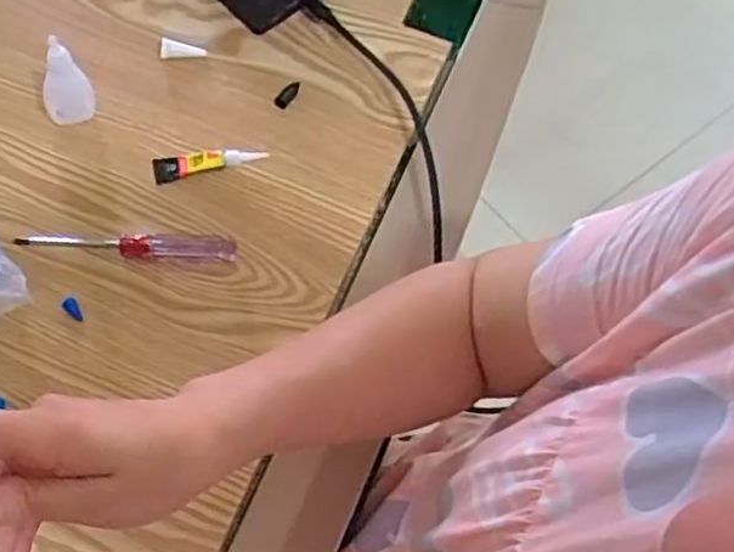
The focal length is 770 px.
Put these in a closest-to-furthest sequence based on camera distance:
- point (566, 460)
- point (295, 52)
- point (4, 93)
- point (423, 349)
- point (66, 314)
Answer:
point (566, 460) < point (423, 349) < point (66, 314) < point (4, 93) < point (295, 52)

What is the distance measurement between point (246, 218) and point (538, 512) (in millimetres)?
303

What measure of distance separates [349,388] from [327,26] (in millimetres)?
350

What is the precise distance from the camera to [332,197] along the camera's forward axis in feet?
1.871

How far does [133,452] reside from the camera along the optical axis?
0.956 feet

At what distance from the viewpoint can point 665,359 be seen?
324mm

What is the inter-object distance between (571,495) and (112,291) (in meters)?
0.324

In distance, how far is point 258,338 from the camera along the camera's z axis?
51.0 cm

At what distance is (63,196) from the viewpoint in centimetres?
53.1

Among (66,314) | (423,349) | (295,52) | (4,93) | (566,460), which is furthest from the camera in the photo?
(295,52)

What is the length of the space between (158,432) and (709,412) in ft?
0.645

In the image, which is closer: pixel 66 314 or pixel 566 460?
pixel 566 460

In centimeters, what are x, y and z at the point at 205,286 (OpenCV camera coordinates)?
(-11.1, 0.7, 52.0)

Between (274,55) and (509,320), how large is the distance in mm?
294

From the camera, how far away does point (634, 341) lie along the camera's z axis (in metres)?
0.341

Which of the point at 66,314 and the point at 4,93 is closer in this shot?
the point at 66,314

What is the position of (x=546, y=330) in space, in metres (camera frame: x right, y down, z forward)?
(0.080, 0.027, 0.393)

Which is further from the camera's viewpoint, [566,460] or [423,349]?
[423,349]

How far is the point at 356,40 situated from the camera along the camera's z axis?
633mm

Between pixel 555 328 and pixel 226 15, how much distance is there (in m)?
0.385

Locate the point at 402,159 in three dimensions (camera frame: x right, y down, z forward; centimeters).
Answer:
(2.1, -8.3, 59.8)

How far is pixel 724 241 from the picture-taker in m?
0.310

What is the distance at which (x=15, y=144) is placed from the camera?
1.780 feet
